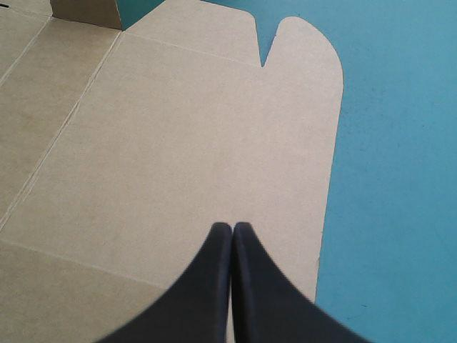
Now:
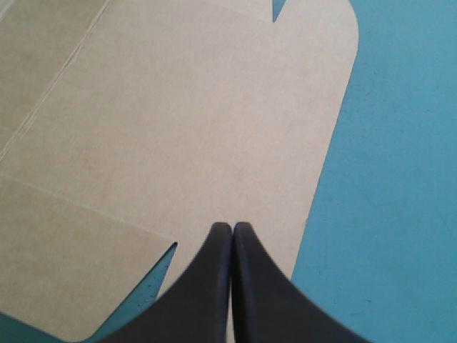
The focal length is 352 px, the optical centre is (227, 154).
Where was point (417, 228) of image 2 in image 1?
[411, 237]
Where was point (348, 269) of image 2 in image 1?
[346, 276]
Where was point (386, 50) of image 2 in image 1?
[385, 67]
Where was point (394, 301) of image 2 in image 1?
[389, 307]
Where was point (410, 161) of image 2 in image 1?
[406, 174]
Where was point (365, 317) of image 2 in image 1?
[361, 321]
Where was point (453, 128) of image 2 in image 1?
[447, 143]
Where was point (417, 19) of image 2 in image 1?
[415, 37]
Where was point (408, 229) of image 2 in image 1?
[403, 238]
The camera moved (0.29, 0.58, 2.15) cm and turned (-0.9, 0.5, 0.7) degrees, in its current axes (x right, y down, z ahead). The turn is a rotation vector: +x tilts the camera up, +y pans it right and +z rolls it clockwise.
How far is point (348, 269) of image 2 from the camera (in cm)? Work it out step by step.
In image 1: (346, 276)
Lens distortion: small
Corrected for the turn = (346, 276) rotated by (0.9, -0.5, -0.7) degrees = (343, 268)
Parallax in x = 343 - 348 = -5 px, too small to triangulate
Estimated depth ~ 30.0 cm
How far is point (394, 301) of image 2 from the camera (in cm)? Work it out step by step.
In image 1: (389, 307)
Lens distortion: small
Corrected for the turn = (389, 307) rotated by (0.9, -0.5, -0.7) degrees = (386, 298)
Parallax in x = 386 - 394 = -8 px, too small to triangulate
Estimated depth ~ 29.1 cm
